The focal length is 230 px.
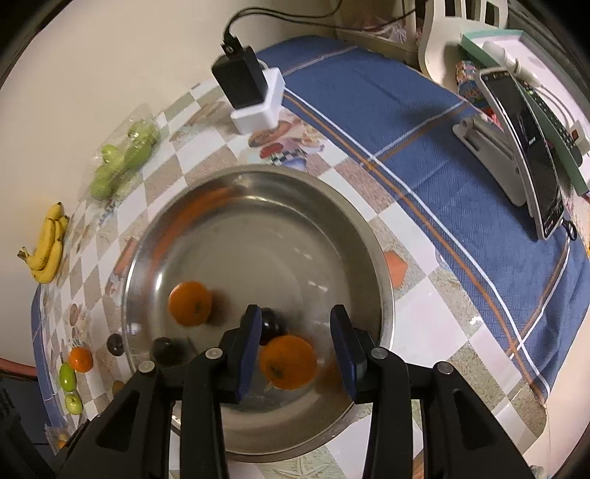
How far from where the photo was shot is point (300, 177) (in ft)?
0.526

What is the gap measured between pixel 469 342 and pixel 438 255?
73 mm

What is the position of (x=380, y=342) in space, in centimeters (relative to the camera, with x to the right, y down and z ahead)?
(4.9, 5.0, 11.4)

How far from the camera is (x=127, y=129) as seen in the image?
294 millimetres

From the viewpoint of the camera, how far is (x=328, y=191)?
15.0cm

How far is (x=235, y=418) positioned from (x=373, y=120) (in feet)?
1.023

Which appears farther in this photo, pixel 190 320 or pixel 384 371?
pixel 190 320

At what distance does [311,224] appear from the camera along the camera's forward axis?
17.4 cm

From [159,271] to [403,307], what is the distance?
221 millimetres

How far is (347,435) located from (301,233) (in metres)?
0.163

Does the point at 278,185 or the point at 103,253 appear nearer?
the point at 278,185

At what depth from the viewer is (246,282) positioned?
18.1 cm

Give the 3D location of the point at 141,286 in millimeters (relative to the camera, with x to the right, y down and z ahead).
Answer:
(-152, 33, 187)

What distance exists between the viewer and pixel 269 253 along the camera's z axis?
0.183 metres

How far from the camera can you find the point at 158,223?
0.189 metres

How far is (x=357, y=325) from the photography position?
144 millimetres

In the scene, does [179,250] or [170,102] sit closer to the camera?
[179,250]

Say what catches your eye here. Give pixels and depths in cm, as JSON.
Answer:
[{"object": "blue cloth", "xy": [424, 129], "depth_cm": 18.3}]
